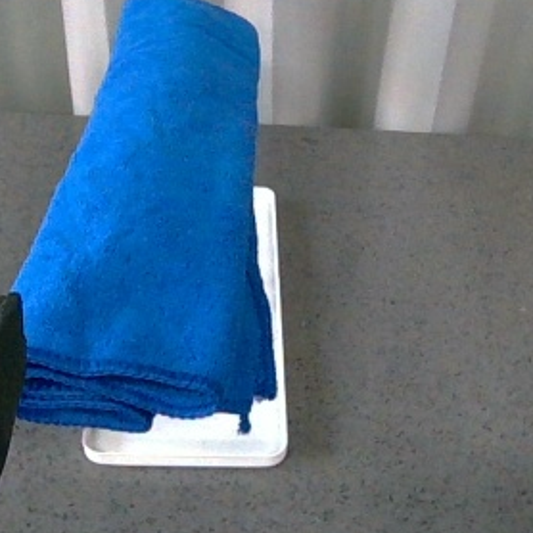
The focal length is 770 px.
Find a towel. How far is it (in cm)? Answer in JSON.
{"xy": [139, 288], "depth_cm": 31.6}
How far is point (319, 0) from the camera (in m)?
0.66
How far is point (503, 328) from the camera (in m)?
0.50
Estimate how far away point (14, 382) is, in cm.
9.8
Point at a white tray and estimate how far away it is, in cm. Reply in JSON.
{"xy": [211, 441], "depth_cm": 40.7}
